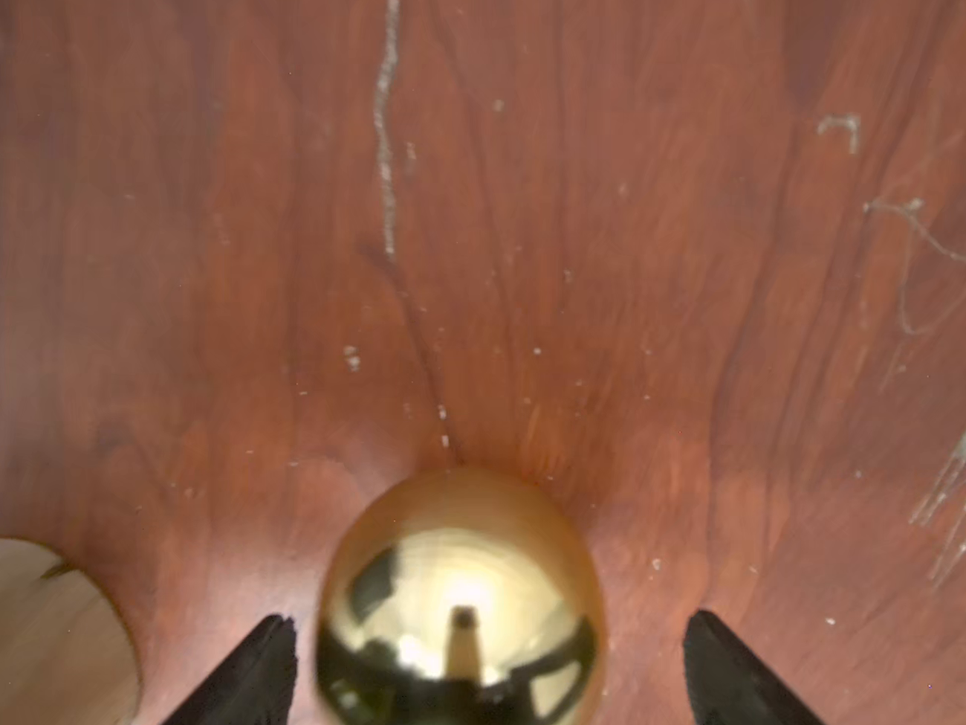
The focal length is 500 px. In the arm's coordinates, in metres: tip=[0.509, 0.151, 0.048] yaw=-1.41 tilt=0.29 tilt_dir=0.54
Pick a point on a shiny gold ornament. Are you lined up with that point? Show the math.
Shiny gold ornament: at (458, 607)
Where the gripper would land: (495, 645)
Gap right in the picture ≈ -0.006 m
Gap up in the picture ≈ 0.013 m
Picture right, in the arm's axes = (cos(yaw), sin(yaw)) = (cos(-1.41), sin(-1.41)) = (0.160, -0.987)
Picture up, in the arm's axes = (-sin(yaw), cos(yaw)) = (0.987, 0.160)
Move = gap right × picture right + gap up × picture up = -0.006 × (0.160, -0.987) + 0.013 × (0.987, 0.160) = (0.012, 0.008) m
New position = tip + move = (0.509, 0.151) + (0.012, 0.008) = (0.521, 0.159) m
Distance to move = √(0.012² + 0.008²) = 0.014 m
Lined up (within 0.02 m)? 0.014 < 0.02, so yes
